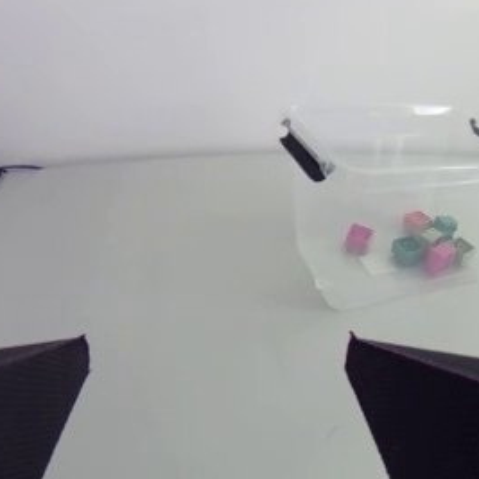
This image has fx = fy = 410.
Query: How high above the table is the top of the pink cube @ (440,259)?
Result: It reaches 6.4 centimetres.
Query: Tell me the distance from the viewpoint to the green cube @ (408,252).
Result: I'd say 40.0 centimetres.
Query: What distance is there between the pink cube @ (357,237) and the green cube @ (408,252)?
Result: It comes to 7.3 centimetres.
